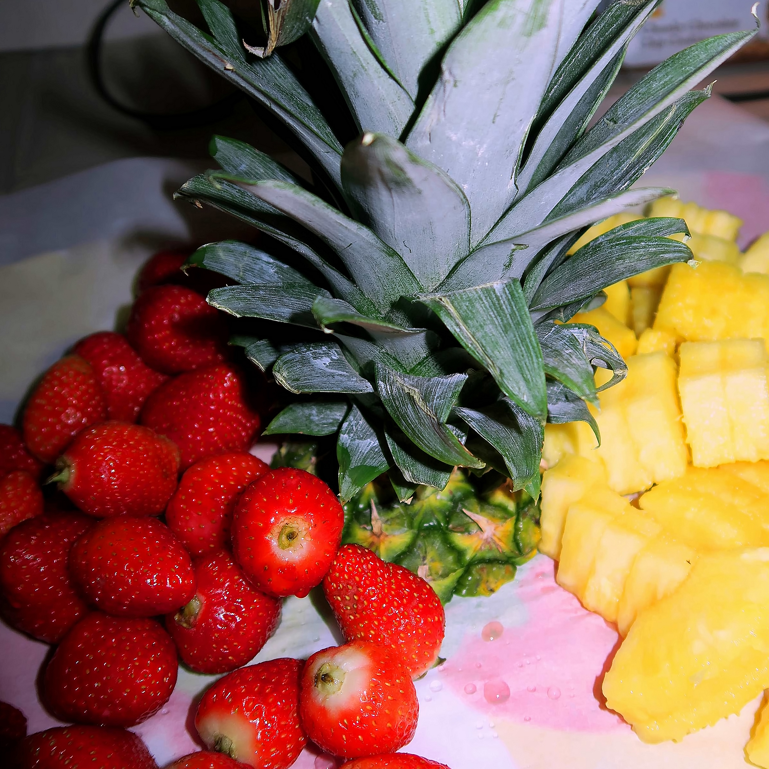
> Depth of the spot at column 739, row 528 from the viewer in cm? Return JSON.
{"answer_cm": 24}
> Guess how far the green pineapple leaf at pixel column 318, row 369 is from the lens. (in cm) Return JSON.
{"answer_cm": 22}
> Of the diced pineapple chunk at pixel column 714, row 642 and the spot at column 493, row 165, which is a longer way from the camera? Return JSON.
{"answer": "diced pineapple chunk at pixel column 714, row 642"}
